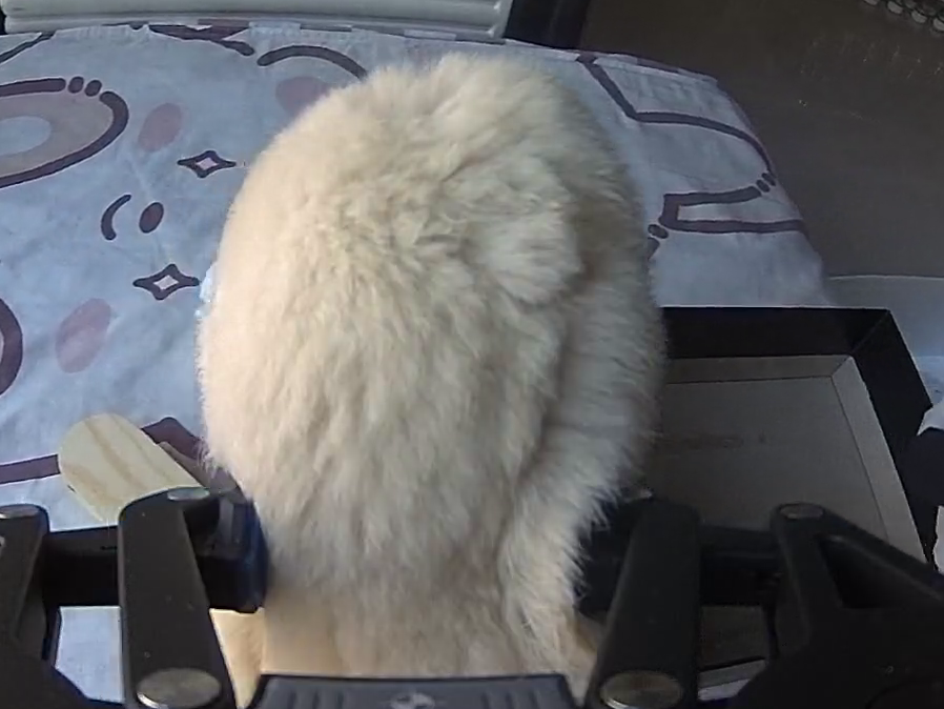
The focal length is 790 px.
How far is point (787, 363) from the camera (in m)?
0.418
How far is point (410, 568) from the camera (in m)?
0.102
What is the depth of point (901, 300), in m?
0.609
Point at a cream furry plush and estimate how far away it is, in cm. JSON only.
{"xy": [432, 339], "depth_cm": 10.6}
